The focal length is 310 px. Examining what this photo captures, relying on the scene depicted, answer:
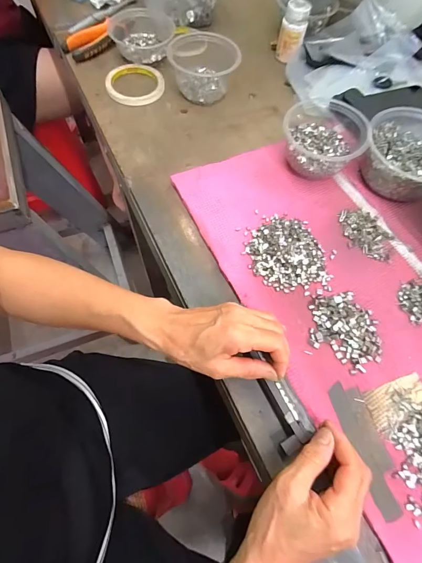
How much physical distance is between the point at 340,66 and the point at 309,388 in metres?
0.569

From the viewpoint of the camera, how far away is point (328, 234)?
0.417 m

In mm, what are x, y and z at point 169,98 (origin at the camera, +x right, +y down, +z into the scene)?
(-70, -309, 525)

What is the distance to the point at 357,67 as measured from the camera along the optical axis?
559 millimetres

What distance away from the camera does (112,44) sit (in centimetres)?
54.8

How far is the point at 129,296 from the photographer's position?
325 mm

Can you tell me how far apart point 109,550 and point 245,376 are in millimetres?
368

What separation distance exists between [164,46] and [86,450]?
0.626 m

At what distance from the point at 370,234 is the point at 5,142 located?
1.984 ft

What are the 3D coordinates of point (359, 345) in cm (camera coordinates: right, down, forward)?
(16.9, 7.3, 35.0)

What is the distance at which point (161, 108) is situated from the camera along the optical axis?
1.691 ft

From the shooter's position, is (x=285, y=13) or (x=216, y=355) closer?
(x=216, y=355)

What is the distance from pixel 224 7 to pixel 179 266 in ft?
1.829

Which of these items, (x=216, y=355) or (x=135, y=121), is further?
(x=135, y=121)

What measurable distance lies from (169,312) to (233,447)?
0.767 metres

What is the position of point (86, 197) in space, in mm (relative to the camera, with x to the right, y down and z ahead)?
(-370, -249, 919)

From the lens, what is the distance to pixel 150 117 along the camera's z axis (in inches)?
19.93

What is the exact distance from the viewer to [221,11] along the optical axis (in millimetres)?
591

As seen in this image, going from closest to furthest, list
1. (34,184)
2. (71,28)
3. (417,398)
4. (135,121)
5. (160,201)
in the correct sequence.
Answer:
(417,398)
(160,201)
(135,121)
(71,28)
(34,184)

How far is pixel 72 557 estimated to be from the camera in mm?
311

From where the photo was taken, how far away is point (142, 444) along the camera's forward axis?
0.533 metres

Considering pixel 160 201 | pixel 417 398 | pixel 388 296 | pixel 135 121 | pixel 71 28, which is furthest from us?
pixel 71 28

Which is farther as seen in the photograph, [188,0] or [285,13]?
[188,0]
